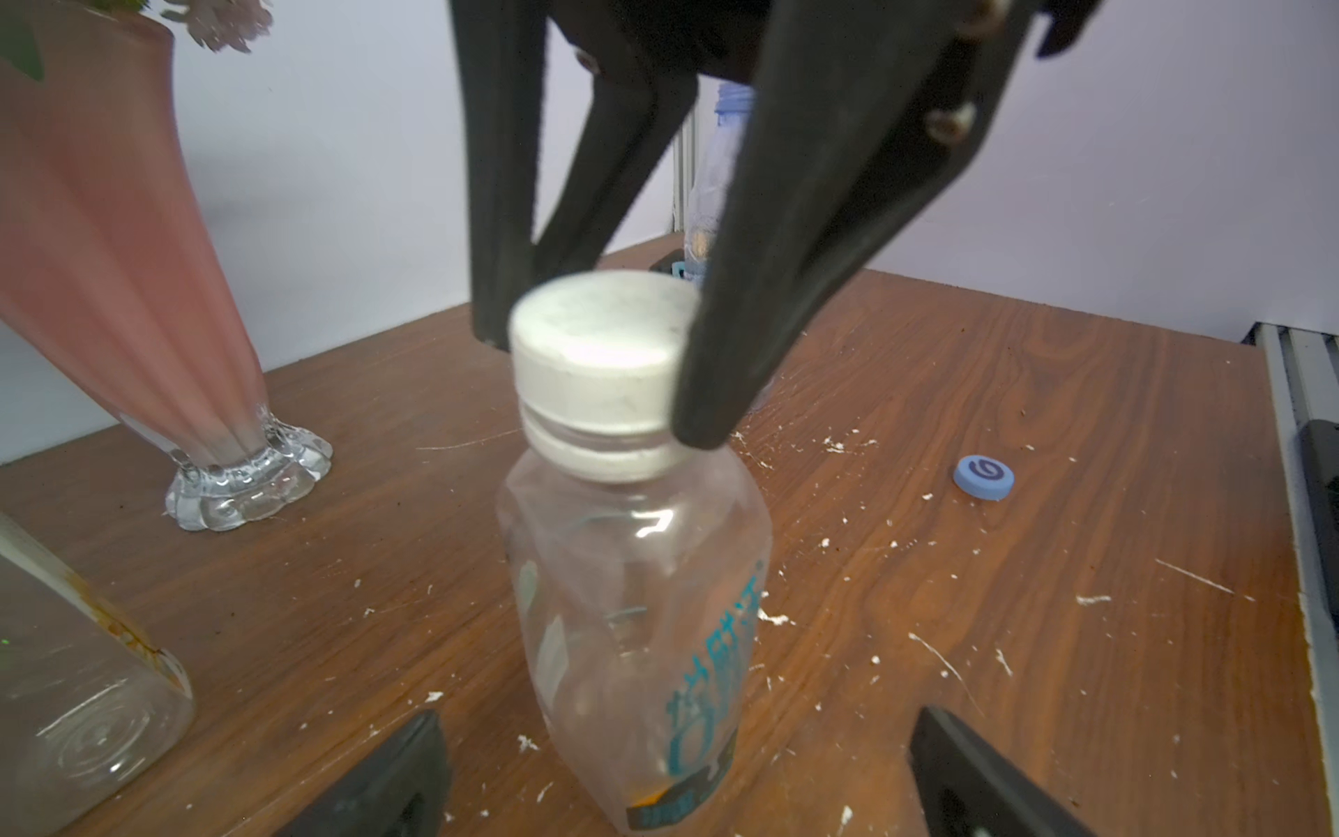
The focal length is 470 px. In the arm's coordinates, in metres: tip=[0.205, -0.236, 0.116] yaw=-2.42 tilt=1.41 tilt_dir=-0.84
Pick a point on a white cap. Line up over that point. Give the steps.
White cap: at (602, 340)
Where the gripper would land: below the picture
Offset right in the picture ~ -0.009 m
Offset up in the picture ~ 0.028 m
Picture right, in the arm's axes = (cos(yaw), sin(yaw)) = (cos(-2.42), sin(-2.42)) = (-0.751, -0.661)
Picture up, in the arm's axes = (-sin(yaw), cos(yaw)) = (0.661, -0.751)
Move = offset right * picture right + offset up * picture up = -0.009 * (-0.751, -0.661) + 0.028 * (0.661, -0.751) = (0.025, -0.015) m
Target = tip + move = (0.205, -0.236) + (0.025, -0.015) = (0.230, -0.251) m
Length of the move = sqrt(0.025**2 + (-0.015)**2) = 0.029 m
Lined up before the move (within 0.02 m)? 0.029 >= 0.02, so no
